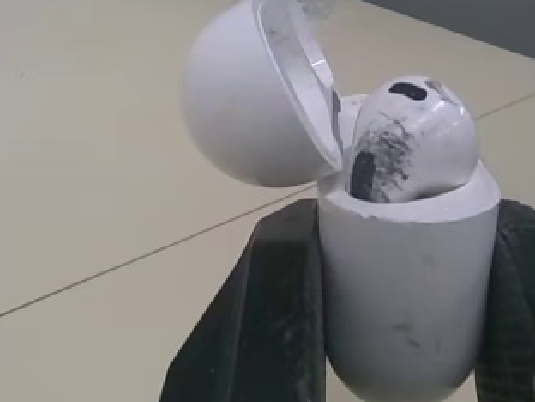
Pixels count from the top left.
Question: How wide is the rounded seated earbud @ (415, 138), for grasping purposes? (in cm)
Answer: 1.4cm

